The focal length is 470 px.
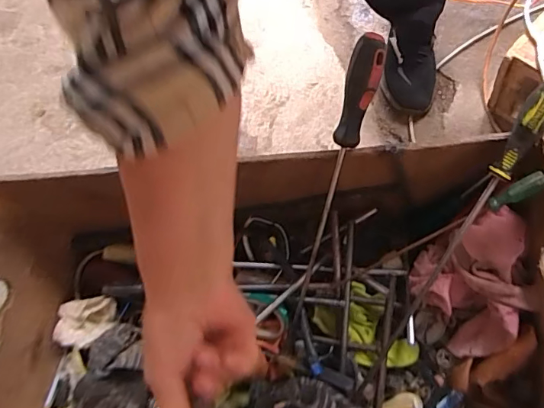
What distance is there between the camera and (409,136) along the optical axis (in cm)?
80.6

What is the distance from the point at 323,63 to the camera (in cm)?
88.8

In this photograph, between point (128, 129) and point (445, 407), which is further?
point (445, 407)

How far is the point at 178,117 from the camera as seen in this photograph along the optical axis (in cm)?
30.0

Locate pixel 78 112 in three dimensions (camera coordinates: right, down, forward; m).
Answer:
(-0.111, -0.056, 0.306)

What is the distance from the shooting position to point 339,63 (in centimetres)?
88.6

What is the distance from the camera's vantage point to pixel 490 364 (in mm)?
486

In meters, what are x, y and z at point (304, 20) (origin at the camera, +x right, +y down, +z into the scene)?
(0.071, -0.372, 0.936)

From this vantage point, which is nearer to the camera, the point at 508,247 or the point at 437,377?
the point at 508,247

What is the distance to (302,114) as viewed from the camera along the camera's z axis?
844 mm

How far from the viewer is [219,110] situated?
1.025 feet

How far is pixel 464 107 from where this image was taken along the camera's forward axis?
806mm

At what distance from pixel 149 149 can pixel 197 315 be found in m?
0.126

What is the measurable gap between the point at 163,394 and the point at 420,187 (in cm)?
32.7

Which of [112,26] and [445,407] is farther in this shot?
[445,407]

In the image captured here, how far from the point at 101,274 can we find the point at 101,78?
17.05 inches

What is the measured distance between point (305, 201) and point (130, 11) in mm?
316

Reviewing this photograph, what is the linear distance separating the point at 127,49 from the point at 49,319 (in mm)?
438

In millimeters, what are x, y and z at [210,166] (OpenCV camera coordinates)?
(-37, -26, 325)

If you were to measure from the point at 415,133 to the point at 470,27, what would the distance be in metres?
0.260

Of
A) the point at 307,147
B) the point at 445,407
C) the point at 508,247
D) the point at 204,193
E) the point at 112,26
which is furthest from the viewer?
the point at 307,147

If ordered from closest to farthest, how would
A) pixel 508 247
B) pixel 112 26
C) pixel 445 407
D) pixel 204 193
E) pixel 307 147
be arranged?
pixel 112 26
pixel 204 193
pixel 508 247
pixel 445 407
pixel 307 147

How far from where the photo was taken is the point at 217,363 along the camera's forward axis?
14.40 inches
